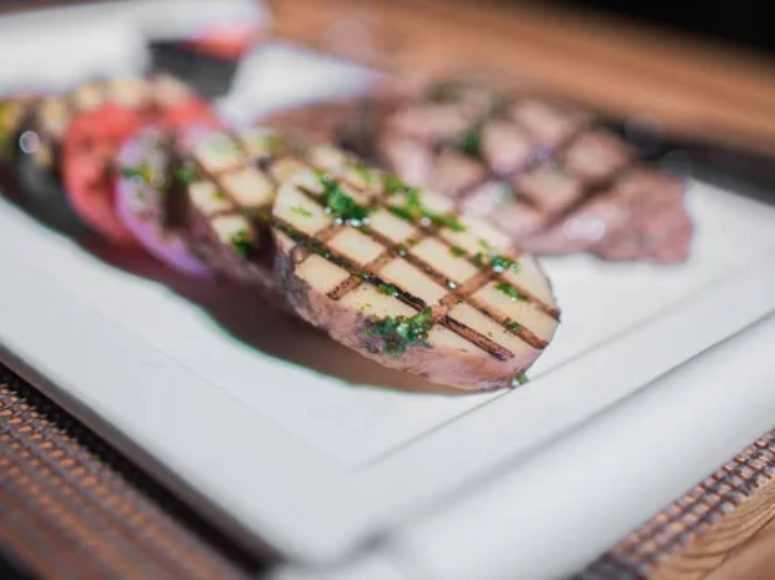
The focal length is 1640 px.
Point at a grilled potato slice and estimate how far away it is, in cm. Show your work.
Pixel: (411, 278)
Edges: (276, 209), (541, 347)
Size in the image = √((541 - 276)² + (347 - 209)²) = 299 px
True size ≈ 7.1 cm
Depth = focal length × true size / size in the image = 1640 × 7.1 / 299 = 38.9 cm
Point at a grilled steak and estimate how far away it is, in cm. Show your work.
Pixel: (536, 174)
Edges: (383, 113), (688, 232)
Size in the image = √((688 - 383)² + (232 - 113)²) = 327 px
True size ≈ 9.4 cm
Depth = focal length × true size / size in the image = 1640 × 9.4 / 327 = 47.1 cm
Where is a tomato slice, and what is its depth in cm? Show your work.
Pixel: (102, 156)
Edges: (71, 203), (189, 98)
Size in the image = √((189 - 71)² + (203 - 98)²) = 158 px
True size ≈ 4.5 cm
Depth = focal length × true size / size in the image = 1640 × 4.5 / 158 = 46.7 cm
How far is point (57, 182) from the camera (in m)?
0.462
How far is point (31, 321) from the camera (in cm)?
39.9
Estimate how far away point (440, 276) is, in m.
0.392
